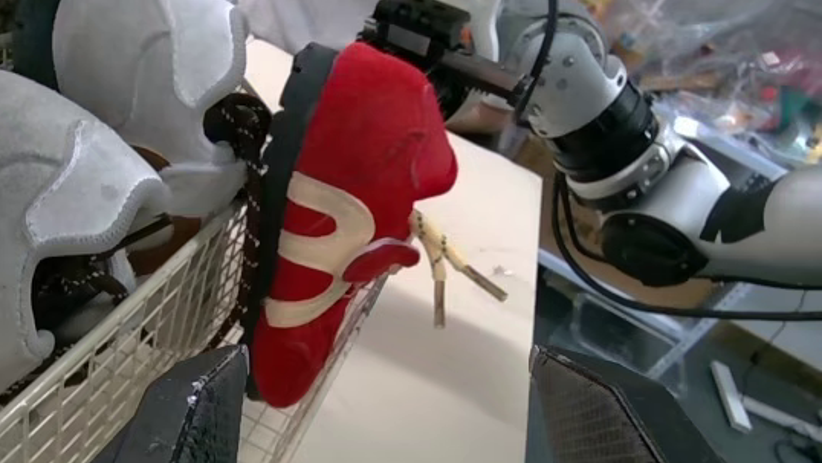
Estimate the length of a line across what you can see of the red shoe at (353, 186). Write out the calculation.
True span ~ 13.9 cm
Opposite edges: (284, 406), (393, 59)
Apparent span = sqrt((393 - 284)**2 + (406 - 59)**2) = 364 px
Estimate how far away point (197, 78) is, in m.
0.186
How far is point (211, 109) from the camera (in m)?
0.196
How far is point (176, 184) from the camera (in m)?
0.198
